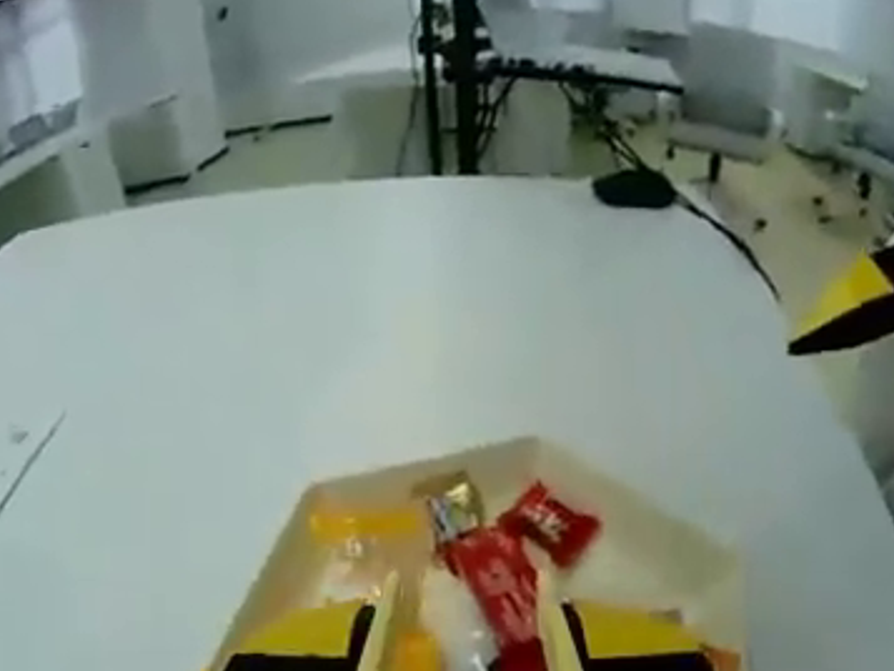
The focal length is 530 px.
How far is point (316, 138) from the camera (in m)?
3.885
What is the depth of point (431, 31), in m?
1.336
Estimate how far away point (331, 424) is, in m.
0.316
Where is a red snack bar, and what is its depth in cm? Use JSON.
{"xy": [539, 514], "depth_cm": 23.4}
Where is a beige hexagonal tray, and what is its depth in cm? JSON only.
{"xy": [652, 562], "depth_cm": 21.6}
